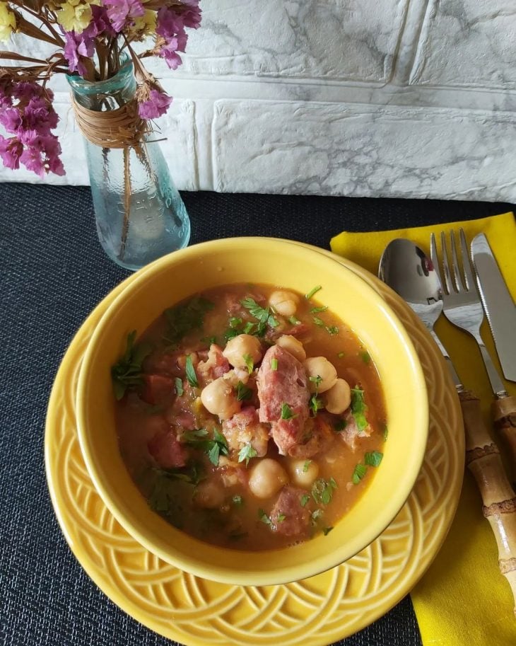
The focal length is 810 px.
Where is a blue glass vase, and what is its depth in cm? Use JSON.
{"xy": [131, 184], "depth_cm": 46.1}
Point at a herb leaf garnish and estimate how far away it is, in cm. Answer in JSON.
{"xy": [129, 366], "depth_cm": 40.7}
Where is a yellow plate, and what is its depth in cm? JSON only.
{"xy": [257, 606], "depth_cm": 38.2}
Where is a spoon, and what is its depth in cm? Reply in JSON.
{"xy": [416, 287], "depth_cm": 47.5}
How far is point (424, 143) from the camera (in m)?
0.51
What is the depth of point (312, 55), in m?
0.46
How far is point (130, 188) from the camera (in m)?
0.46
